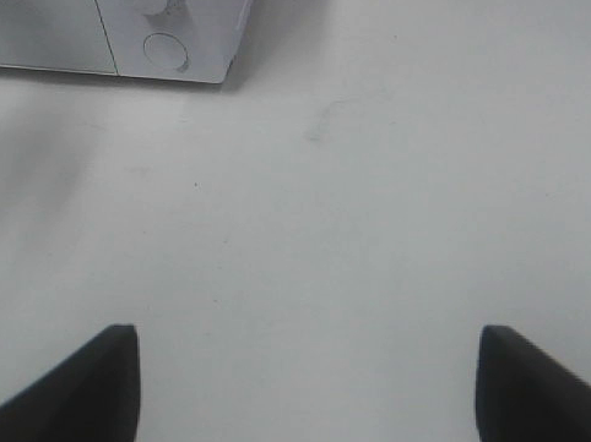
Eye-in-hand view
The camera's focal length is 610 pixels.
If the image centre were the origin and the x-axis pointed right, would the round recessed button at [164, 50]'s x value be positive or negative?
negative
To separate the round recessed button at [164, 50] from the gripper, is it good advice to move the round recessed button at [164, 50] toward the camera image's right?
no
